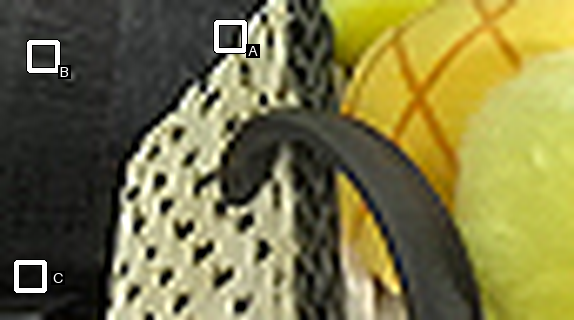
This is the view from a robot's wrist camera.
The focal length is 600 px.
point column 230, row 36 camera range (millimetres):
992
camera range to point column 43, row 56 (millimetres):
818
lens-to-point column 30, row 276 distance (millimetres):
760
